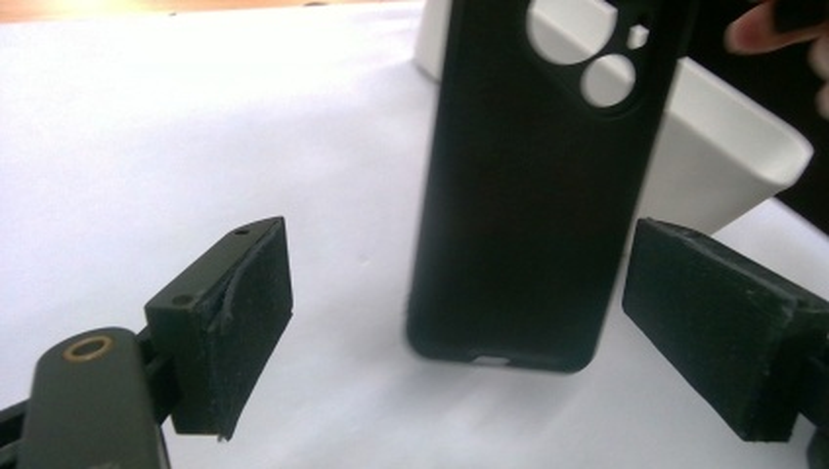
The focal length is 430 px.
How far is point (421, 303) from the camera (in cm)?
15.8
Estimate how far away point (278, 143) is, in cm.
26.6
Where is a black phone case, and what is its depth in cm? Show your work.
Pixel: (540, 163)
Endpoints: (432, 160), (639, 190)
Size in the image = √((639 - 432)² + (190 - 160)²) = 209 px
True size ≈ 7.3 cm
Distance from the camera = focal length · true size / size in the image = 430 · 7.3 / 209 = 15.0 cm
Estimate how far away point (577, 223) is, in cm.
14.8
